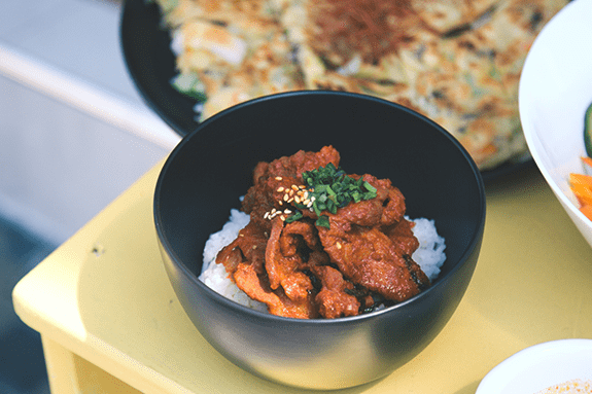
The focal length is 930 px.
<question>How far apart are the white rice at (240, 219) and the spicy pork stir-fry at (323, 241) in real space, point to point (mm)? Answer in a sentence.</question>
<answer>The distance from the white rice at (240, 219) to the spicy pork stir-fry at (323, 241) is 70 mm.</answer>
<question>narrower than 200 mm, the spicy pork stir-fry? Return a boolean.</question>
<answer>true</answer>
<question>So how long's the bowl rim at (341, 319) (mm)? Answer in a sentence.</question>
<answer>In the real world, the longest dimension of the bowl rim at (341, 319) is about 134 mm.</answer>
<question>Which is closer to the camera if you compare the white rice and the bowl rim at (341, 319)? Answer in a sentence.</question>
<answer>Between the white rice and the bowl rim at (341, 319), the lens is nearest to the bowl rim.</answer>
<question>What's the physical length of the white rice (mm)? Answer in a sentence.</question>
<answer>The longest visible dimension of the white rice is 112 mm.</answer>
